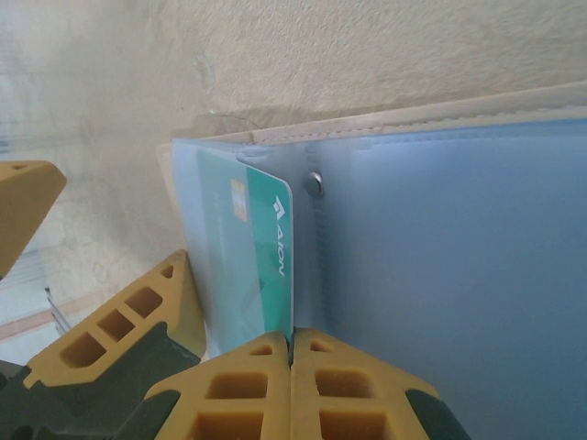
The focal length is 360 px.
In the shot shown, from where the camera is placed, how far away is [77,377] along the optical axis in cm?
10.2

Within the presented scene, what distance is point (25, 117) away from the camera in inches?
14.81

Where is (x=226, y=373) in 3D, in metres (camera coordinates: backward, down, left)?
(-0.071, 0.031, 0.013)

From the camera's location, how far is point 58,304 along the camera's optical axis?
557 millimetres

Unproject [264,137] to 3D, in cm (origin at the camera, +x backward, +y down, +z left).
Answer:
(-10.9, -2.4, 0.8)

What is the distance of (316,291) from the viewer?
0.103 meters

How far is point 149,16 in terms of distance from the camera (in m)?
0.141

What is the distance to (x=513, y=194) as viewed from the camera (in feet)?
0.202

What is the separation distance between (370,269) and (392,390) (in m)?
0.030

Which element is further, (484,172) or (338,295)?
(338,295)

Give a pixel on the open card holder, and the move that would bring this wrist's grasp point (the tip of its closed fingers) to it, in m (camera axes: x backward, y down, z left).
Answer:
(440,293), offset (0.018, -0.018, -0.031)

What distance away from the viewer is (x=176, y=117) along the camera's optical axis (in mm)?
145

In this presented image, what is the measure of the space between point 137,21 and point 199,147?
0.254 feet

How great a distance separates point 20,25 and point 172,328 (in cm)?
31.4

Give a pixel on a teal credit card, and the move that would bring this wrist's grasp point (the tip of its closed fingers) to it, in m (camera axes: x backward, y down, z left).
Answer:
[252,257], offset (-0.007, -0.023, 0.011)

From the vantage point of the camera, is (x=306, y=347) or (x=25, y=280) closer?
(x=306, y=347)

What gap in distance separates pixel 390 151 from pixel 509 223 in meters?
0.027

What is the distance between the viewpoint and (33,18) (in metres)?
0.261

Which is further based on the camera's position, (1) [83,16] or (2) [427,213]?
(1) [83,16]
